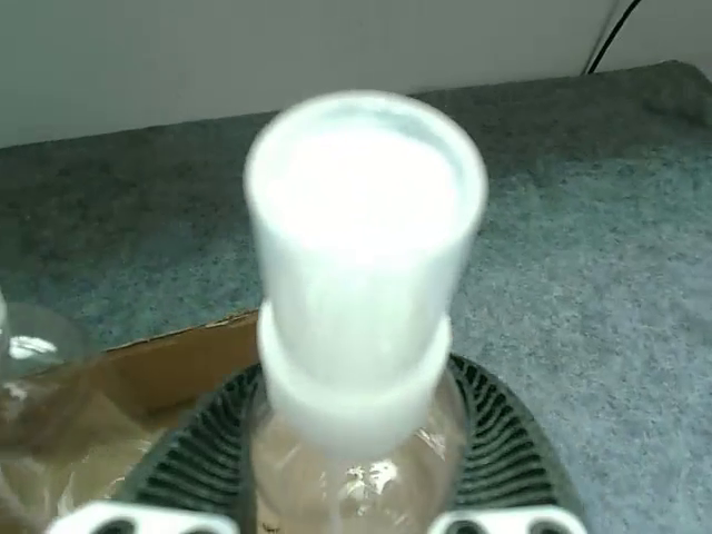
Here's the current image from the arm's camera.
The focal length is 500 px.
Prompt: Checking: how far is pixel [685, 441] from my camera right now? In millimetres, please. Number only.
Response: 201

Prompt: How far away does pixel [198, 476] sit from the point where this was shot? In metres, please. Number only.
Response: 0.082

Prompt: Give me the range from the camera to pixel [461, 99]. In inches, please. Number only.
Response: 13.8

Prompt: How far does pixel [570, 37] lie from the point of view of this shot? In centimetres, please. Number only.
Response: 35.9

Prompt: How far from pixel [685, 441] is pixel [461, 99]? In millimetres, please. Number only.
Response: 247

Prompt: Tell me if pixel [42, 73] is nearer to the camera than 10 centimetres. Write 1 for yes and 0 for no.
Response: 0

